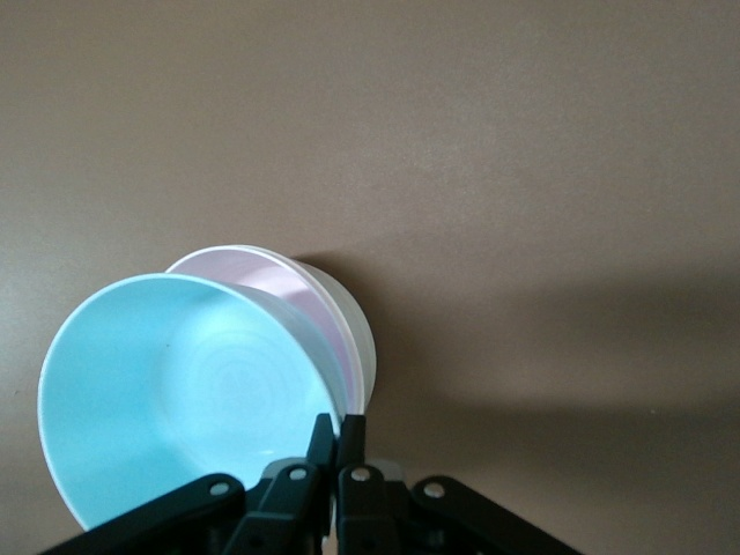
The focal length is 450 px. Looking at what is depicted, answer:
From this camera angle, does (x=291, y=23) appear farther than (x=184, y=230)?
No

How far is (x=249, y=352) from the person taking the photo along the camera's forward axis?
19.3cm

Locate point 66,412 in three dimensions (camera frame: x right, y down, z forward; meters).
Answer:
(-0.115, 0.050, 0.166)

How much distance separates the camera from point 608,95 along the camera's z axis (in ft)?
0.593

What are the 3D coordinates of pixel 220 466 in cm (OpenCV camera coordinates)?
(-6.7, 8.3, 19.6)

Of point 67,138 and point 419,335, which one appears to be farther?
point 67,138

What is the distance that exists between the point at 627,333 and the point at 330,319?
0.127 metres

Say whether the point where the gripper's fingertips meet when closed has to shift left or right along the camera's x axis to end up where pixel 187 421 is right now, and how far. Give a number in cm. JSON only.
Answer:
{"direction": "left", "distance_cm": 7.1}

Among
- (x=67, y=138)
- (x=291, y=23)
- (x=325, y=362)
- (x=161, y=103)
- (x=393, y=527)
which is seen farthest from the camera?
(x=67, y=138)

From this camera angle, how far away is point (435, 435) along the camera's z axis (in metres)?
0.220

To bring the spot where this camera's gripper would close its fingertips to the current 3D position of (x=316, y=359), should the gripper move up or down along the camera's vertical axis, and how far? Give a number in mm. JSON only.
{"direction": "up", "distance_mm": 33}

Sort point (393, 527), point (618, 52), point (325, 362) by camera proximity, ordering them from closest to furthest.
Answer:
point (393, 527)
point (325, 362)
point (618, 52)

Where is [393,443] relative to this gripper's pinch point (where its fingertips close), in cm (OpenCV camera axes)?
(2.1, 2.4, 6.5)

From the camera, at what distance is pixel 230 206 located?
0.250 m

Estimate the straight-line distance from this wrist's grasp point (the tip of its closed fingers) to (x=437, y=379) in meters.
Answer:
0.069

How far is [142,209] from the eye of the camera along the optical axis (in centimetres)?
27.2

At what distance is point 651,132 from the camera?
0.177 m

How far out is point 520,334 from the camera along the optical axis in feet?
0.662

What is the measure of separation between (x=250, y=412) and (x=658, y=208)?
0.191m

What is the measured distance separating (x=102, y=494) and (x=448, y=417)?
0.485ft

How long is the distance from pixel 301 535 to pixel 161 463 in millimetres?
121

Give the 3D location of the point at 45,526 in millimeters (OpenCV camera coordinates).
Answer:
(-232, 175, 314)

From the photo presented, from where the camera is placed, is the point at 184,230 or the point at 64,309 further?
the point at 64,309

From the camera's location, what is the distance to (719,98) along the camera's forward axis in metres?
0.168

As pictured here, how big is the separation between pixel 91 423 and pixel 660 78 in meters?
0.260

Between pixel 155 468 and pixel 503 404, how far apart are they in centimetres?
15.4

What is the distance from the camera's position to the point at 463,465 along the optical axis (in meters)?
0.216
